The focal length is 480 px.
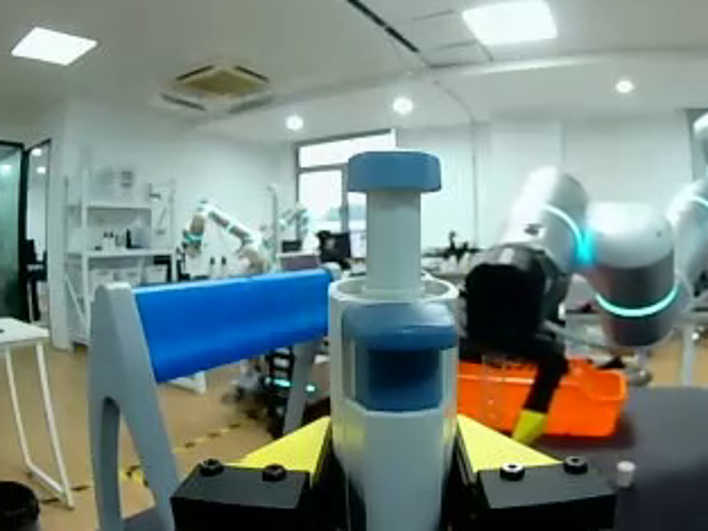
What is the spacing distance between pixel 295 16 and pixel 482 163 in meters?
3.22

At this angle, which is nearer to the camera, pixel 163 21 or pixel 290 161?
pixel 163 21

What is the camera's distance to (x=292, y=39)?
3.39 meters

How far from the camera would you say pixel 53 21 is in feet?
8.34

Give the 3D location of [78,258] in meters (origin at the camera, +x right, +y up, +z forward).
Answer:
(-2.711, 0.036, 4.162)

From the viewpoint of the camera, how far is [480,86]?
14.181 ft

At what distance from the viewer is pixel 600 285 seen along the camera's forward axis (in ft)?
1.59

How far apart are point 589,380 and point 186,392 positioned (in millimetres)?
3009

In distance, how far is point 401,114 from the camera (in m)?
5.35

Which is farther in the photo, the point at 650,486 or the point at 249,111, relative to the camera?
the point at 249,111

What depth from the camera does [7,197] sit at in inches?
181.03

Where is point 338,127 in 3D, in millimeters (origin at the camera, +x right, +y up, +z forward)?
(-209, 1714, 5826)

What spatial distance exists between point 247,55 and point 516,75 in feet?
7.87

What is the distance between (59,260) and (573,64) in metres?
5.15

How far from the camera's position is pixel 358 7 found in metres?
2.89

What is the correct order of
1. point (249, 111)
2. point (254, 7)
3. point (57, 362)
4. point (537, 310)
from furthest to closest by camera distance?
point (249, 111), point (57, 362), point (254, 7), point (537, 310)

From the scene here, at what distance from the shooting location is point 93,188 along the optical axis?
13.954 feet
